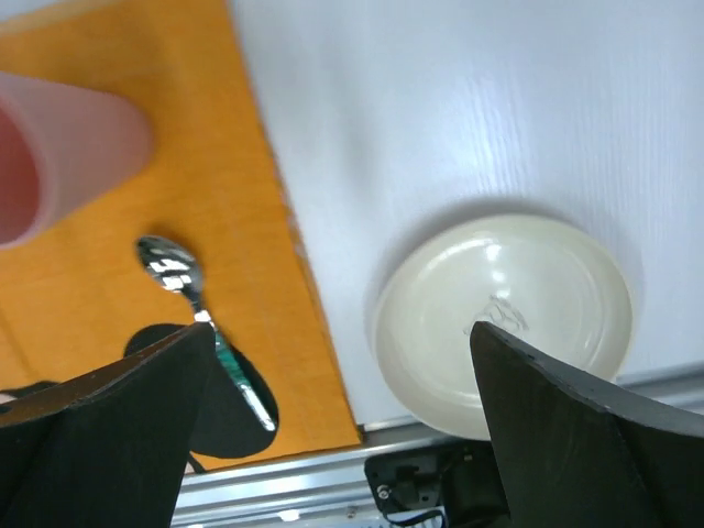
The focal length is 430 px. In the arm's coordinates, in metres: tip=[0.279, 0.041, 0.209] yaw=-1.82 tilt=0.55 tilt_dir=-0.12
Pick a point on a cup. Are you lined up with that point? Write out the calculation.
Cup: pixel (72, 140)
Going straight down, the gripper lands at: (364, 214)
Error right in the picture ≈ -0.146 m
Error up in the picture ≈ 0.057 m
Picture right, in the arm's axes = (cos(yaw), sin(yaw)) = (cos(-1.82), sin(-1.82)) = (-0.247, -0.969)
Picture up, in the arm's axes = (-sin(yaw), cos(yaw)) = (0.969, -0.247)
Move = error right × picture right + error up × picture up = -0.146 × (-0.247, -0.969) + 0.057 × (0.969, -0.247) = (0.091, 0.127) m
Goal = tip + move = (0.279, 0.041) + (0.091, 0.127) = (0.370, 0.168) m
Distance to move = √(0.091² + 0.127²) = 0.156 m
Lined up (within 0.02 m)? 0.156 ≥ 0.02, so no
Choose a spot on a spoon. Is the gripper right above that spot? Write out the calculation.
Spoon: pixel (172, 266)
Going straight down, the gripper lands at: (364, 214)
Error right in the picture ≈ -0.149 m
Error up in the picture ≈ -0.041 m
Picture right, in the arm's axes = (cos(yaw), sin(yaw)) = (cos(-1.82), sin(-1.82)) = (-0.247, -0.969)
Picture up, in the arm's axes = (-sin(yaw), cos(yaw)) = (0.969, -0.247)
Move = error right × picture right + error up × picture up = -0.149 × (-0.247, -0.969) + (-0.041) × (0.969, -0.247) = (-0.003, 0.155) m
Goal = tip + move = (0.279, 0.041) + (-0.003, 0.155) = (0.276, 0.196) m
Distance to move = √((-0.003)² + 0.155²) = 0.155 m
Lined up (within 0.02 m)? 0.155 ≥ 0.02, so no
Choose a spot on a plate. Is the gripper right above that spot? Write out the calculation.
Plate: pixel (531, 275)
Going straight down, the gripper lands at: (364, 214)
Error right in the picture ≈ 0.131 m
Error up in the picture ≈ -0.046 m
Picture right, in the arm's axes = (cos(yaw), sin(yaw)) = (cos(-1.82), sin(-1.82)) = (-0.247, -0.969)
Picture up, in the arm's axes = (-sin(yaw), cos(yaw)) = (0.969, -0.247)
Move = error right × picture right + error up × picture up = 0.131 × (-0.247, -0.969) + (-0.046) × (0.969, -0.247) = (-0.077, -0.116) m
Goal = tip + move = (0.279, 0.041) + (-0.077, -0.116) = (0.202, -0.075) m
Distance to move = √((-0.077)² + (-0.116)²) = 0.139 m
Lined up (within 0.02 m)? 0.139 ≥ 0.02, so no
